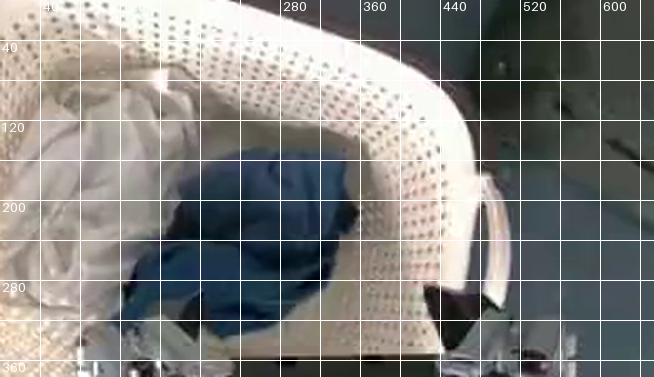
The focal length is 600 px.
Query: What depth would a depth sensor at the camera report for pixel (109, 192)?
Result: 0.497 m.
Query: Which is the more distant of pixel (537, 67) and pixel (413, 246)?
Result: Pixel (537, 67).
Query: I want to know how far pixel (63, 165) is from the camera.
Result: 0.488 m.
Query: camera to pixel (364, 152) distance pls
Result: 0.555 m.
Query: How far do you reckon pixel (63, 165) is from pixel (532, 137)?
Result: 0.482 m.
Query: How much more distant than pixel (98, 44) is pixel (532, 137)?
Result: 0.182 m.
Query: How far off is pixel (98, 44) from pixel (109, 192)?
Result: 0.124 m.
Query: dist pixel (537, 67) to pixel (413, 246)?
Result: 0.227 m.
